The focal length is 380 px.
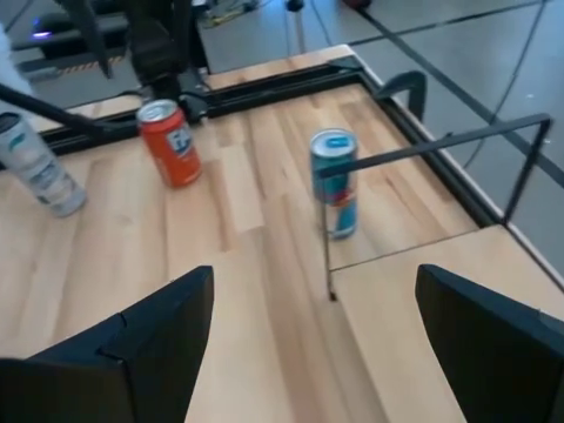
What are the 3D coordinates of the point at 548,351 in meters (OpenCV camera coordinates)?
(0.043, 0.023, 0.061)

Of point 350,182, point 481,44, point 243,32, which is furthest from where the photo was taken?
point 243,32

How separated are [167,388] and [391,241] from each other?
43.0 centimetres

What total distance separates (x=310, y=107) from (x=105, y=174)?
1.263ft

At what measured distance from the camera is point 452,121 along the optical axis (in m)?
2.040

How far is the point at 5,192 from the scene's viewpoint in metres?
0.655

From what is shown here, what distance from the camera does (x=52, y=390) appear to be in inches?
1.69

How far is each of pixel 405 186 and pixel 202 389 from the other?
368 mm

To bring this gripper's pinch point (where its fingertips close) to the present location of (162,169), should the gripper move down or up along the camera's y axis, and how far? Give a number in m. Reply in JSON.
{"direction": "up", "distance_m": 0.082}

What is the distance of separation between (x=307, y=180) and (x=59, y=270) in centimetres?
36.6

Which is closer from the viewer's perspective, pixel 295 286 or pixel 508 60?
pixel 295 286

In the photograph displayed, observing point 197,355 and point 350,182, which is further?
point 350,182

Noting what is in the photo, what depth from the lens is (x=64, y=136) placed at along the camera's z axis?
0.724 meters

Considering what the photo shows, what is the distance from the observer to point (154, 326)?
0.228 feet

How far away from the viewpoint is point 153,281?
480mm

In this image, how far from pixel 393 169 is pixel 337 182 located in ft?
0.601

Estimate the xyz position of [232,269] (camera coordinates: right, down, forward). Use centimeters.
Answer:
(-6.2, 7.3, 47.7)

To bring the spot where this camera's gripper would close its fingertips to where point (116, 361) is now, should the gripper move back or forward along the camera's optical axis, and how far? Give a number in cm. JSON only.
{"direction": "back", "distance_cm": 5.2}

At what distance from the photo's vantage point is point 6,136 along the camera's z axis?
483 mm

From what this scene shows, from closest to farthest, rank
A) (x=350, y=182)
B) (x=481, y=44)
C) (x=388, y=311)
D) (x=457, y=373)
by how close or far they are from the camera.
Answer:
(x=457, y=373) < (x=388, y=311) < (x=350, y=182) < (x=481, y=44)

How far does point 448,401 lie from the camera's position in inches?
11.89

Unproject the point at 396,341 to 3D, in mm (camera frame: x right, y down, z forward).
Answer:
(103, 117, 341)

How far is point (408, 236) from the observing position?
1.561ft

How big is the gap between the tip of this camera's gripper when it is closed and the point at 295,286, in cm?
34.6

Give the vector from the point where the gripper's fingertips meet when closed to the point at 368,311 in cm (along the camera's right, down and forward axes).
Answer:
(7.1, 7.7, 25.4)

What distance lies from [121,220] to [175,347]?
1.753ft

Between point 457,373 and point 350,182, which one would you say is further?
point 350,182
